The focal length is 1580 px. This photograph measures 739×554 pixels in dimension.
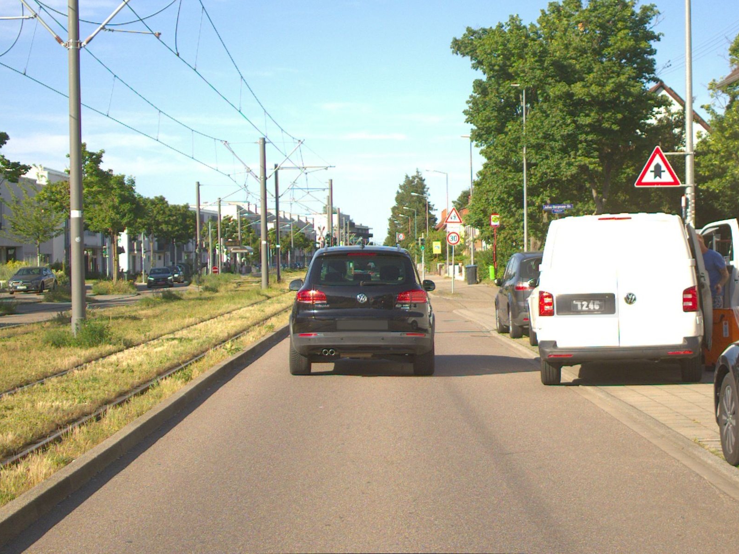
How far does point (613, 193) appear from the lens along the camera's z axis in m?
68.1

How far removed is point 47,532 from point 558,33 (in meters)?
61.1

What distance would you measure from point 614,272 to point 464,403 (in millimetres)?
2624

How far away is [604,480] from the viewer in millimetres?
10568

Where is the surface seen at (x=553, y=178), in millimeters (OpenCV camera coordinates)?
(7730, -4120, 66530)

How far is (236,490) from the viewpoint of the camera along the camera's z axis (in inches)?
406

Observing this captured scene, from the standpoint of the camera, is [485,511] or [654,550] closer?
[654,550]

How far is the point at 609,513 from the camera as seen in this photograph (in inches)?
364

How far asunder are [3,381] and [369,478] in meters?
9.22

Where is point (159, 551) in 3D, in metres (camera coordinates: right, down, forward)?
(-1.08, 1.40, 8.15)

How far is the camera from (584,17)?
213 feet

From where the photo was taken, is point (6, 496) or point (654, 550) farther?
point (6, 496)

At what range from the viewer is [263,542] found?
8349mm

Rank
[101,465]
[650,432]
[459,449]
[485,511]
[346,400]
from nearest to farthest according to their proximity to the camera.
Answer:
1. [485,511]
2. [101,465]
3. [459,449]
4. [650,432]
5. [346,400]

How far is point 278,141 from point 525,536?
66101 mm

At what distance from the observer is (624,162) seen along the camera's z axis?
212ft

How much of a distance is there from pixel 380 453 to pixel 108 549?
4.17m

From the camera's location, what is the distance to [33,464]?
1134 centimetres

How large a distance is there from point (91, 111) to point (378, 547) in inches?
817

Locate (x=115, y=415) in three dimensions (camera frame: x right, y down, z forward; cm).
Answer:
(-243, 131, 1515)

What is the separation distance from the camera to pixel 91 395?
16906 mm

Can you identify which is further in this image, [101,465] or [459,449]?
[459,449]

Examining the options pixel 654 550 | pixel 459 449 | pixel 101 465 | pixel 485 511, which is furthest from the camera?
pixel 459 449
